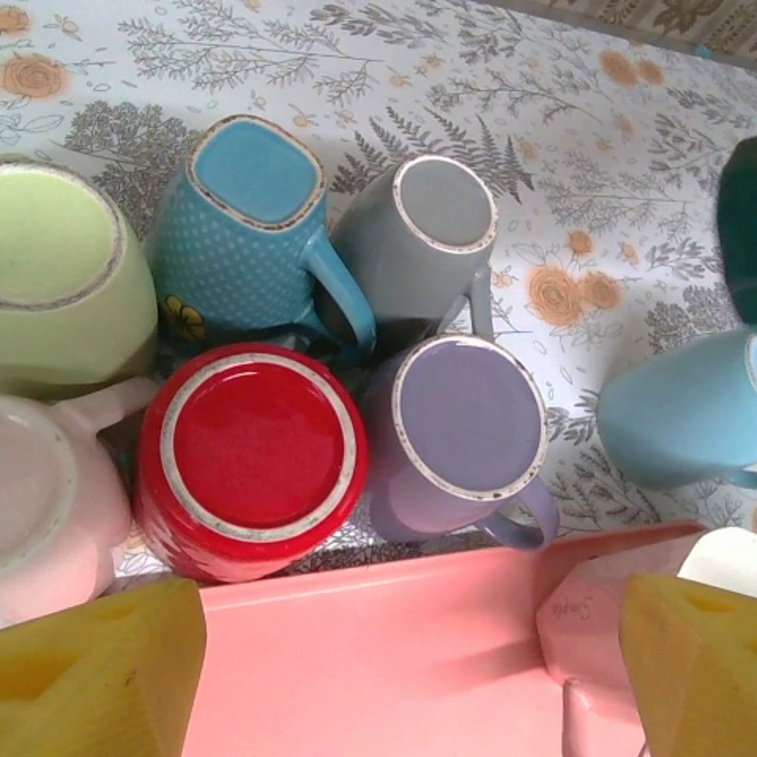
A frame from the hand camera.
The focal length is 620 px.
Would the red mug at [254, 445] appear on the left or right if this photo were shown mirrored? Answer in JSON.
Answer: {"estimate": "right"}
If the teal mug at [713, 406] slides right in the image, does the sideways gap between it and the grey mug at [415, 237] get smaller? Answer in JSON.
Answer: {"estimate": "no"}
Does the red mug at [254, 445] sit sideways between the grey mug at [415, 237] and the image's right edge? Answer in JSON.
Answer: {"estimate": "no"}
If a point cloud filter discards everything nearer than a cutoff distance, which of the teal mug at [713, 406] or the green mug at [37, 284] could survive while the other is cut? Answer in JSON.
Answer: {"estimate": "the teal mug"}
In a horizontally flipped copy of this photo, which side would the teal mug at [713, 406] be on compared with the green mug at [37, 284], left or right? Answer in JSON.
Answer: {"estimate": "left"}
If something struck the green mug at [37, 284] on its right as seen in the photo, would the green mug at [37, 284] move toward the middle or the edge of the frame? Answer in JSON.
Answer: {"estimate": "the edge"}
